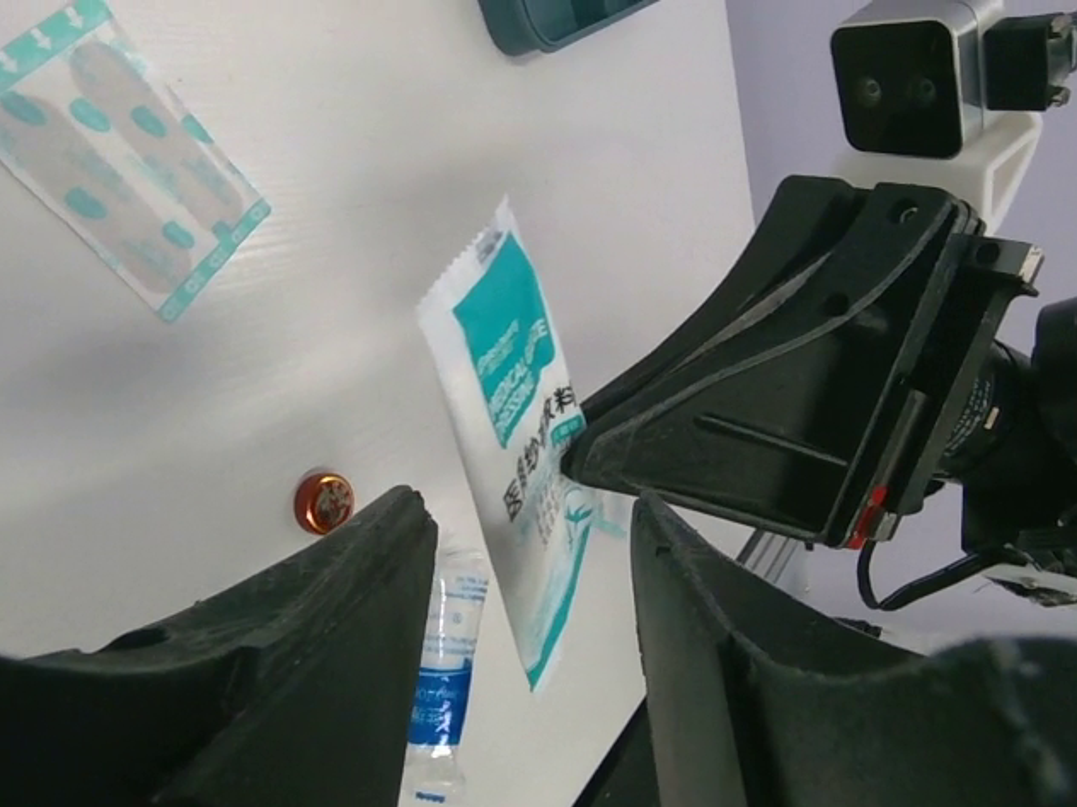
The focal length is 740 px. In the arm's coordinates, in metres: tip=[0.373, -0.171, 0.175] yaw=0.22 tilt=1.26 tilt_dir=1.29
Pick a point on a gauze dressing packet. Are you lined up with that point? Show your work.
Gauze dressing packet: at (92, 131)
Where the gripper would land if it went straight down: (522, 498)
Gap right in the image ≈ -0.018 m
Gap up in the image ≈ 0.116 m
Image right, in the arm's axes = (cos(yaw), sin(yaw)) = (cos(0.22), sin(0.22)) = (0.976, 0.218)
Image up, in the arm's axes = (-sin(yaw), cos(yaw)) = (-0.218, 0.976)
Move = gap right × image right + gap up × image up = -0.018 × (0.976, 0.218) + 0.116 × (-0.218, 0.976) = (-0.043, 0.109) m
Goal = tip + move = (0.373, -0.171) + (-0.043, 0.109) = (0.330, -0.062) m
Length of the move = √((-0.043)² + 0.109²) = 0.117 m
Lined up (within 0.02 m)? 0.117 ≥ 0.02, so no
